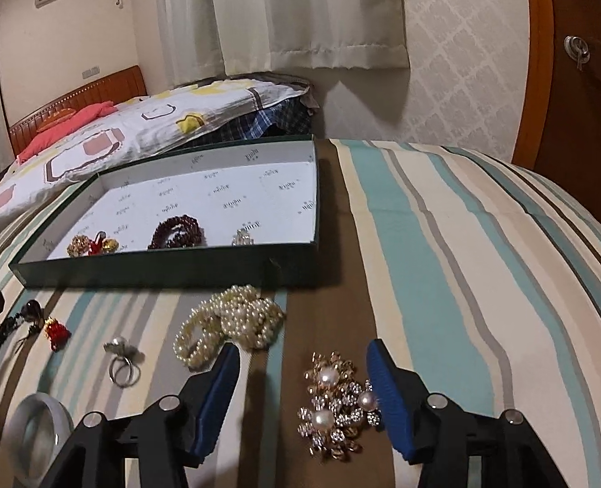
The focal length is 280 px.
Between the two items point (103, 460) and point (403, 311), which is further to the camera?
point (403, 311)

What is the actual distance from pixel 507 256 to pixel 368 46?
692 millimetres

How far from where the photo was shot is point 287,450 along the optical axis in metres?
0.095

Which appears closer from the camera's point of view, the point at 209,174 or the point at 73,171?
the point at 209,174

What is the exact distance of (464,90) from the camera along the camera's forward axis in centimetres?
57.1

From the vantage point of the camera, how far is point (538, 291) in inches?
6.05

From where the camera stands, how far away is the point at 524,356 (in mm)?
115

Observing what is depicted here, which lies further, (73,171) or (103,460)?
(73,171)

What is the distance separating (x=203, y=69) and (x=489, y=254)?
1.430 meters

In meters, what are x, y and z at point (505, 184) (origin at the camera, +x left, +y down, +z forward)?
(-0.283, -0.094, 0.305)

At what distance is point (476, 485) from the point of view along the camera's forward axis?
67 millimetres

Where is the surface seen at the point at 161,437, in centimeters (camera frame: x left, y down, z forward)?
(3.7, 4.9, 5.3)

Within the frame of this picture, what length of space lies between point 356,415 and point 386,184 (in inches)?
9.30

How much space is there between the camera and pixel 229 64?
1059mm

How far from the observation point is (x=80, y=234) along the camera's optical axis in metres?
0.261

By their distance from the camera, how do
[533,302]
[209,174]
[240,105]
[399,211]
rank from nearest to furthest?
[533,302]
[399,211]
[209,174]
[240,105]

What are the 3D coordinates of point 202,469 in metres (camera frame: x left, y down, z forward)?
(0.044, 0.097, 0.087)

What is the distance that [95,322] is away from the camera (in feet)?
0.515

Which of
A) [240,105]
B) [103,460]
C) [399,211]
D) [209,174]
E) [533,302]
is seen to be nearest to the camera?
[103,460]

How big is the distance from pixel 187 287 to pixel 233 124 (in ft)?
2.559

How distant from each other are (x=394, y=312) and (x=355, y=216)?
102 millimetres

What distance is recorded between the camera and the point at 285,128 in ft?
2.961

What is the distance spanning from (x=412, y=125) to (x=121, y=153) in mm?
828
